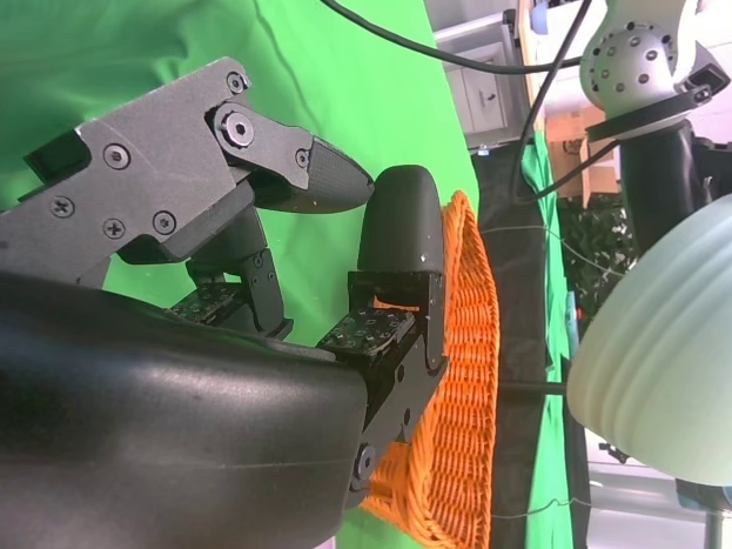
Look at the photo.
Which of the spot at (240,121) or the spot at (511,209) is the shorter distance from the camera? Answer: The spot at (240,121).
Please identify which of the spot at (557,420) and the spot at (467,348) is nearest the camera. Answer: The spot at (467,348).
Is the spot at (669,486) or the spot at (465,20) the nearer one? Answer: The spot at (669,486).
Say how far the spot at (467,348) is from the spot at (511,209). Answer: 74.8 cm.
